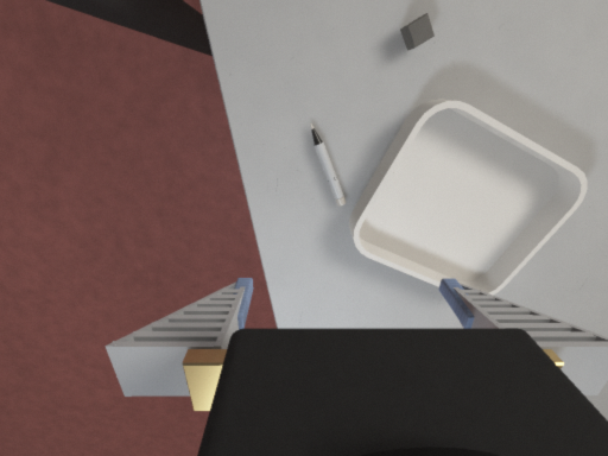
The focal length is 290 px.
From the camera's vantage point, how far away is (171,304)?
1612mm

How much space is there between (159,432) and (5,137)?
6.753ft

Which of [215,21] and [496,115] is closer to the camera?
[215,21]

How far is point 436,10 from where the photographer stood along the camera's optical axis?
1.132 feet

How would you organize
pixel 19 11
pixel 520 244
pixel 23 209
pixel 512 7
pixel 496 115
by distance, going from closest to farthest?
pixel 512 7 < pixel 496 115 < pixel 520 244 < pixel 19 11 < pixel 23 209

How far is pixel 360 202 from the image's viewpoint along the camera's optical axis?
0.44 meters

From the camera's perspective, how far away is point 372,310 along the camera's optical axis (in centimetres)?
54.1

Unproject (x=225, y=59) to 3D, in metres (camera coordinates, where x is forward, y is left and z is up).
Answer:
(0.363, 0.097, 0.207)

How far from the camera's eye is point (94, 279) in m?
1.53

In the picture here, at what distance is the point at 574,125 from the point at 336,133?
32.6 centimetres

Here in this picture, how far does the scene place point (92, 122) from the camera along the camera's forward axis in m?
1.20

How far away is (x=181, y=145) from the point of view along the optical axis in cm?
124.5

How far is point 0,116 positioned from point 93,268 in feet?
2.43

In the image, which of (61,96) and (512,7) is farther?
(61,96)

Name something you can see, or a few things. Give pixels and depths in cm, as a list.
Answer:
- cube [417, 32]: 33.3 cm
- tray [463, 198]: 44.6 cm
- marker [328, 168]: 41.0 cm

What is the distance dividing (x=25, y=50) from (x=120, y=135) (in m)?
0.40

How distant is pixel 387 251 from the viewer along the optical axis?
0.48 m

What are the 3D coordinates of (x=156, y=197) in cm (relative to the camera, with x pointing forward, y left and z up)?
(134.4, 67.3, 13.8)
